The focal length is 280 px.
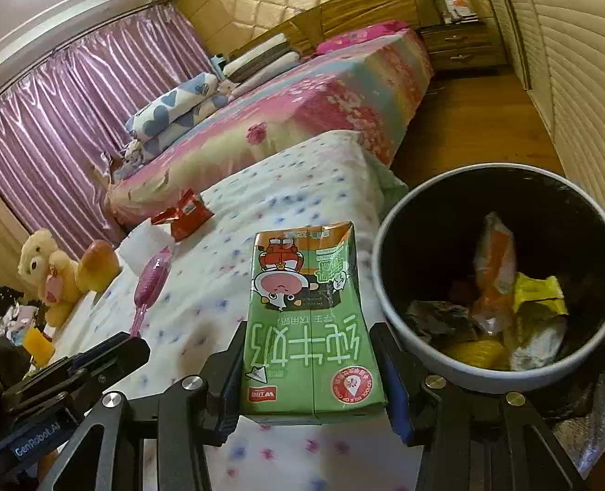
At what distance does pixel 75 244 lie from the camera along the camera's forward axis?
1950 mm

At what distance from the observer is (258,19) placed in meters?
2.278

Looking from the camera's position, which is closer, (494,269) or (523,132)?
(494,269)

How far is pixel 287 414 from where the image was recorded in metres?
0.076

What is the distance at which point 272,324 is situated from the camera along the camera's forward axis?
0.327 feet

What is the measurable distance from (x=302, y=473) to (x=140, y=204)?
5.065 ft

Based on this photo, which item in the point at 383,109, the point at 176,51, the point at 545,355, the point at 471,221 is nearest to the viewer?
the point at 545,355

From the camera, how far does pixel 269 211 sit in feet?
0.992

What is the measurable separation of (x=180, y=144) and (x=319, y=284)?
4.825 ft

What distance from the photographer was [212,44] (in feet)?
8.912

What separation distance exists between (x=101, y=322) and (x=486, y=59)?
7.985 feet

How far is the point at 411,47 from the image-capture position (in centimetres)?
137.8

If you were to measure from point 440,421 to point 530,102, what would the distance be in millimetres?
1809

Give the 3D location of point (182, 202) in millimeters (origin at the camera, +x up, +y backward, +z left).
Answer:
(58, -353, 161)

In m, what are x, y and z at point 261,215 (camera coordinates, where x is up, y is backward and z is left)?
(0.033, -0.305, 0.044)

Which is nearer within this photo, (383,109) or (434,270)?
(434,270)

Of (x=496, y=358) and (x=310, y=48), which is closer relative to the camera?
(x=496, y=358)

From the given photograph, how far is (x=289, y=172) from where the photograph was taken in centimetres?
35.5

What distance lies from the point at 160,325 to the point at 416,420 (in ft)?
0.863

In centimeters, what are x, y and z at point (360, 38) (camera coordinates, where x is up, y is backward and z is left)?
(144.1, -156.6, -38.6)

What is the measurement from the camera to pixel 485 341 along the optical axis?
8.61 inches

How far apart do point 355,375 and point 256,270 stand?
59mm

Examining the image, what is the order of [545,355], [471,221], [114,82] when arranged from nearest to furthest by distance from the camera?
[545,355] < [471,221] < [114,82]
